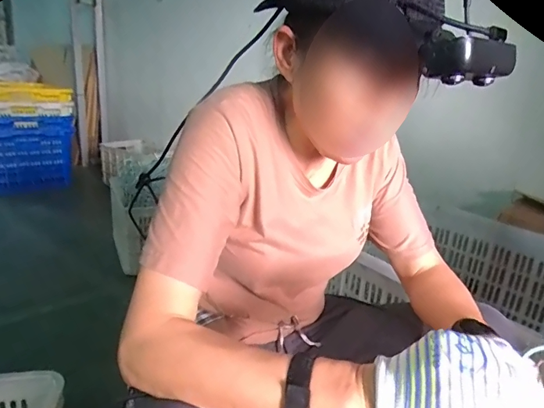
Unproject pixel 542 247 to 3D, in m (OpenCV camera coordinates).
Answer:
(0.776, 0.124, 1.181)

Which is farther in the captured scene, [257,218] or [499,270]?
[499,270]

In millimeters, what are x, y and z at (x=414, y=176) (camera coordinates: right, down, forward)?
(589, -112, 1698)

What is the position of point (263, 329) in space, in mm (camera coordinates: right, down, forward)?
(-14, 205, 671)

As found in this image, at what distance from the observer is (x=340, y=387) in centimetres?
34.8

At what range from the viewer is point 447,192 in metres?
1.740

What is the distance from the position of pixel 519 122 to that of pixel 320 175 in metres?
1.255

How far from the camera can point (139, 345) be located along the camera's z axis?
41.4 centimetres

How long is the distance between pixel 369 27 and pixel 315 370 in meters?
0.327

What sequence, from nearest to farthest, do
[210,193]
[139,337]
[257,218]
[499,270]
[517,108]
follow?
1. [139,337]
2. [210,193]
3. [257,218]
4. [499,270]
5. [517,108]

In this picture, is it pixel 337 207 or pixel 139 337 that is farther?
pixel 337 207

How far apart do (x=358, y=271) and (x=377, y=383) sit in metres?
0.710

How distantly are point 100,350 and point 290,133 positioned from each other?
4.762ft

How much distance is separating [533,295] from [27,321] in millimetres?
1710

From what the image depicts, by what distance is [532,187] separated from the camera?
5.437 feet

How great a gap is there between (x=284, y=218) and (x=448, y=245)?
1.049m

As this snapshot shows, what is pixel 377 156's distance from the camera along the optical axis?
662 millimetres

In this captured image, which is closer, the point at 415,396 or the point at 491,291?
the point at 415,396

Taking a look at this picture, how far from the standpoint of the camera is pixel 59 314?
155.9cm

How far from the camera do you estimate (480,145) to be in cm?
159.5

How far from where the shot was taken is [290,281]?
24.95 inches

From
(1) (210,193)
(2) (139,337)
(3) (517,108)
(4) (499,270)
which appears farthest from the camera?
(3) (517,108)

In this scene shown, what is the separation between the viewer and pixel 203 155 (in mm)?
474
